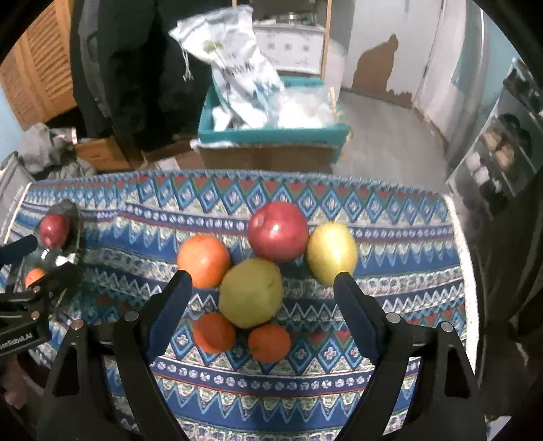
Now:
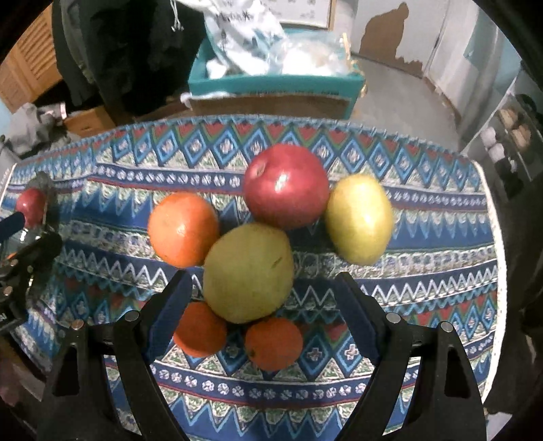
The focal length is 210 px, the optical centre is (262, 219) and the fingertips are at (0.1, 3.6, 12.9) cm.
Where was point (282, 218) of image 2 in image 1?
[275, 255]
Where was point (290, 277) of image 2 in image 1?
[281, 296]
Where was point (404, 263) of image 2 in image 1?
[372, 286]
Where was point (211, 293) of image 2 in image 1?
[224, 307]
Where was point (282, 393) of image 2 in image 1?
[276, 385]
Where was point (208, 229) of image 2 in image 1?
[223, 262]
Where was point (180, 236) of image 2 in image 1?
[203, 267]
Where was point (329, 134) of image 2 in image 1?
[313, 187]
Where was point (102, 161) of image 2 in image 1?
[130, 201]
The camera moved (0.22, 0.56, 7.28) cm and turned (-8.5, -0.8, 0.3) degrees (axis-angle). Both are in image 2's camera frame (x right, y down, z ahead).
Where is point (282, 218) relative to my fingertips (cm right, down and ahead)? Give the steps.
In image 1: (275, 255)
Lens distortion: small
Corrected for the turn = (275, 255) rotated by (8.5, 0.8, -0.3) degrees = (278, 223)
Parallax in y = 223 - 218 = 5 px, too small to triangulate
Estimated depth: about 15.2 cm
Right of the camera = (x - centre x) * depth / focal length = (282 - 262) * 15.2 / 210 = 1.4 cm
Down from the camera = (y - centre y) * depth / focal length = (218 - 219) * 15.2 / 210 = -0.1 cm
Offset = (right, down, depth) - fingertips = (1.4, -0.1, 15.2) - (0.1, 3.6, 12.9) = (1.3, -3.7, 2.3) cm
Is that point where the fingertips would close? no
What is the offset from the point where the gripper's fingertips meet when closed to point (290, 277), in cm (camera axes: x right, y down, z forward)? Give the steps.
In image 1: (281, 296)
Lens distortion: too large to triangulate
Estimated depth: about 14.1 cm
Right of the camera = (x - centre x) * depth / focal length = (290 - 262) * 14.1 / 210 = 1.9 cm
Down from the camera = (y - centre y) * depth / focal length = (277 - 219) * 14.1 / 210 = 3.9 cm
Offset = (right, down, depth) - fingertips = (1.9, 3.9, 14.1) - (0.1, 3.6, 12.9) = (1.8, 0.3, 1.2) cm
Is that point where the fingertips would close? maybe
